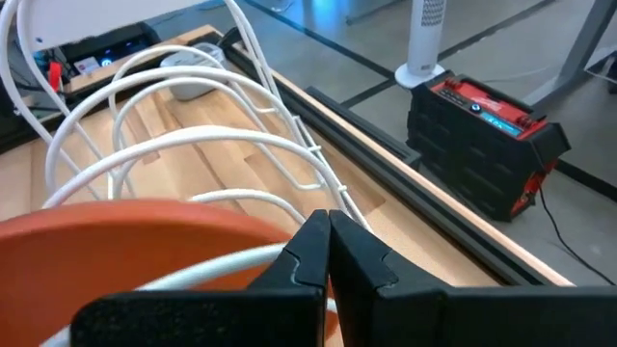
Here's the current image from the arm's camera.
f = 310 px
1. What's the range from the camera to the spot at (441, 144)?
1.238 m
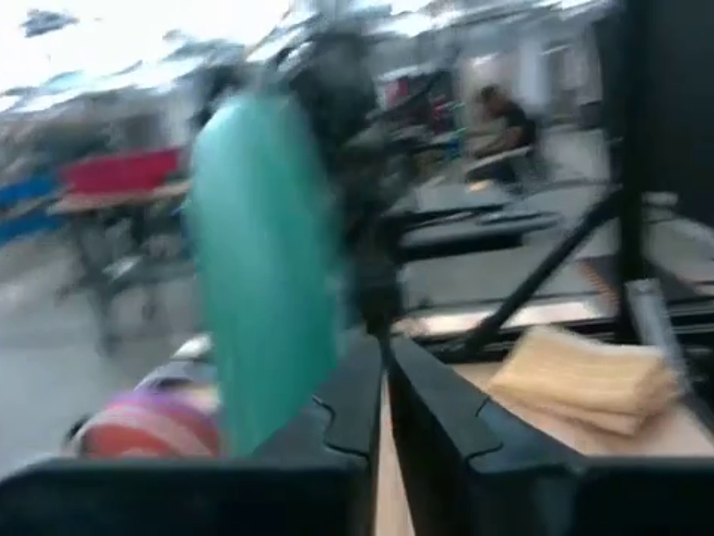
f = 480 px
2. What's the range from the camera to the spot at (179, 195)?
2.934 m
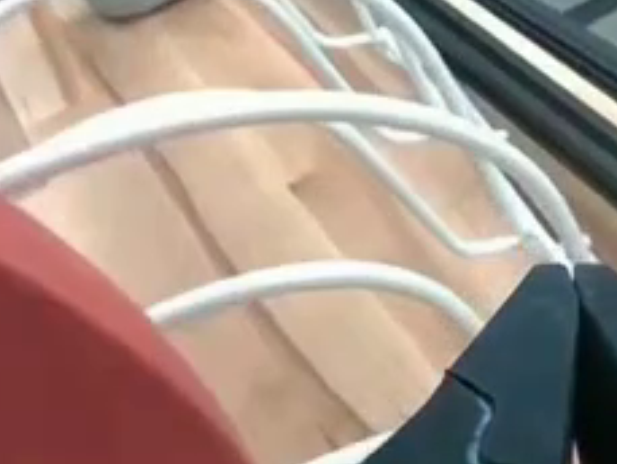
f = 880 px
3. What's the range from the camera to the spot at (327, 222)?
0.380 m
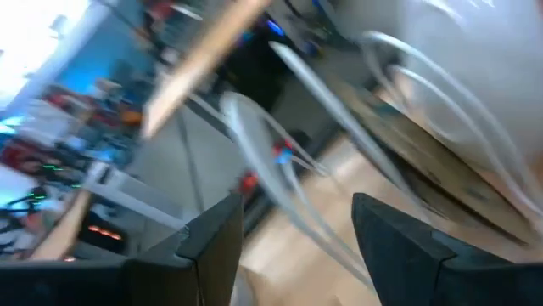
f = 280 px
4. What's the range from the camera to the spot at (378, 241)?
0.084 m
